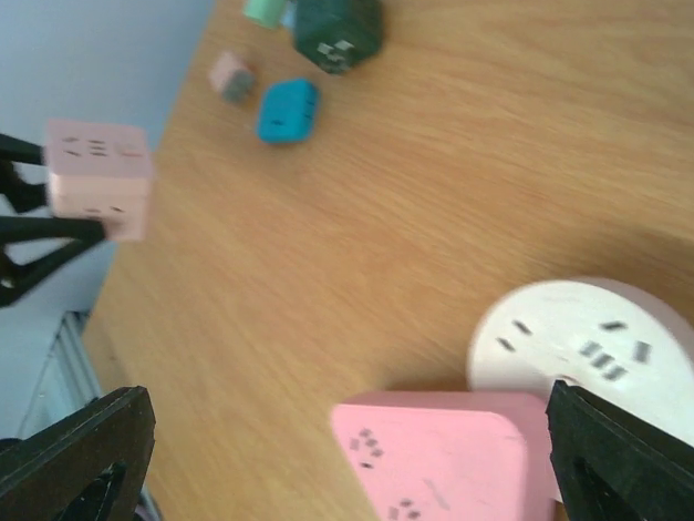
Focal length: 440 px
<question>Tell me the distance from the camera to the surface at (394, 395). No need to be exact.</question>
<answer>255 mm</answer>
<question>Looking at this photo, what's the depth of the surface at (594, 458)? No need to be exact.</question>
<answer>77 mm</answer>
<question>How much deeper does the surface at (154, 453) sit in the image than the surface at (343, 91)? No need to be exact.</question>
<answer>92 mm</answer>
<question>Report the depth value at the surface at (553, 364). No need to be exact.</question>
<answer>195 mm</answer>
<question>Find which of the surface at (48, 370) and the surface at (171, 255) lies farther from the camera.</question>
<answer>the surface at (48, 370)</answer>
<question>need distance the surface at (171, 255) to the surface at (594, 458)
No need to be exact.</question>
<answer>515 mm</answer>
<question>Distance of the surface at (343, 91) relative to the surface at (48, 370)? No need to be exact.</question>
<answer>676 mm</answer>
